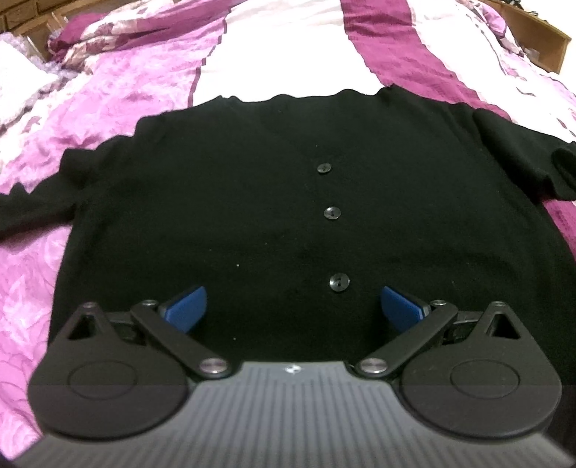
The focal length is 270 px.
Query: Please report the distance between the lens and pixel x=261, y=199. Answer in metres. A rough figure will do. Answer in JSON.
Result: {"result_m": 0.21}
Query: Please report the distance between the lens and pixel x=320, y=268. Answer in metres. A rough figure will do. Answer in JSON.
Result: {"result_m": 0.17}
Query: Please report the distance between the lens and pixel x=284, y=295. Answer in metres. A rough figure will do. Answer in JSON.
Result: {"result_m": 0.16}
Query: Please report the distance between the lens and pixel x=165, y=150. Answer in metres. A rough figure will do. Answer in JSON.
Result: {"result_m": 0.26}
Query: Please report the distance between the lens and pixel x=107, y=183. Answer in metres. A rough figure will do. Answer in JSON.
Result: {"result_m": 0.22}
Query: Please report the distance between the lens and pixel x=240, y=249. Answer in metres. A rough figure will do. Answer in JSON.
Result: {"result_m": 0.18}
